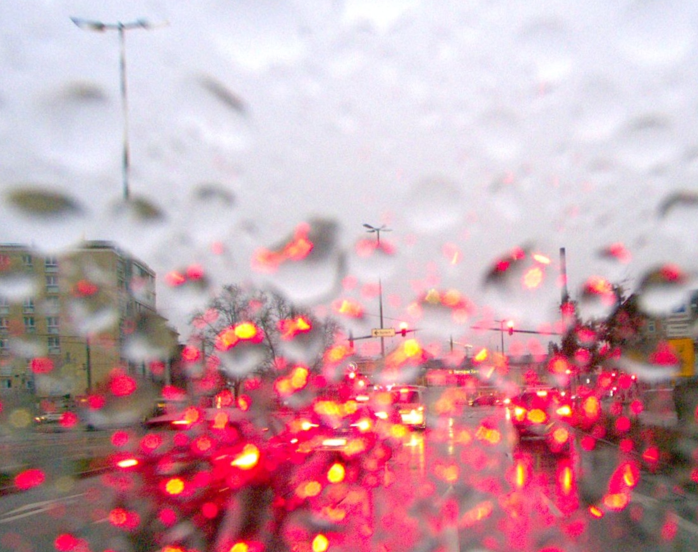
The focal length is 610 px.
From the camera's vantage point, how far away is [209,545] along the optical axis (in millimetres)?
6708

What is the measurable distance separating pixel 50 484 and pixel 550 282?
11.3m

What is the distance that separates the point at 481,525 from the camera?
22.0 ft

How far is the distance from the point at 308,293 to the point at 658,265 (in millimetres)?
28079

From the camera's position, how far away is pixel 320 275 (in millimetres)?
39858

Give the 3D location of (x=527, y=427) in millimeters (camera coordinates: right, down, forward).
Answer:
(5666, 4598, 18236)

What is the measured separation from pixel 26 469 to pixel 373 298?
26.5 metres

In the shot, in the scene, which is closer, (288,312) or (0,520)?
(0,520)

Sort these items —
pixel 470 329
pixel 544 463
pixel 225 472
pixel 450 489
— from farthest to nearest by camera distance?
1. pixel 470 329
2. pixel 544 463
3. pixel 450 489
4. pixel 225 472

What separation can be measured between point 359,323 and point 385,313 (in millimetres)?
1828

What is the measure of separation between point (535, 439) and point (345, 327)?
73.6 feet

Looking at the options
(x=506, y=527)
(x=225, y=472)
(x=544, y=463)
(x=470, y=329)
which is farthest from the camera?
(x=470, y=329)

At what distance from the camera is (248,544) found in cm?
671

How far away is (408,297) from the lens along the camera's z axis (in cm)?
3955

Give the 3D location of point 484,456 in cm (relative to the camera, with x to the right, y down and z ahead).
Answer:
(430, 551, 1825)

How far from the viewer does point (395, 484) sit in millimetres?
37641

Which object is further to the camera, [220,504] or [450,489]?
[450,489]

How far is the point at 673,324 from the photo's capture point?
43.7 ft

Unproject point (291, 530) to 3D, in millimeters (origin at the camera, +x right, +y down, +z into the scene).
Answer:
(-661, 2921, 6997)

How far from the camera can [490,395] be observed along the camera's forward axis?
1882cm

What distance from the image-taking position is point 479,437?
1863 centimetres

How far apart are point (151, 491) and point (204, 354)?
160cm

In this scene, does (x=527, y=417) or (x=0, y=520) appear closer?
(x=0, y=520)
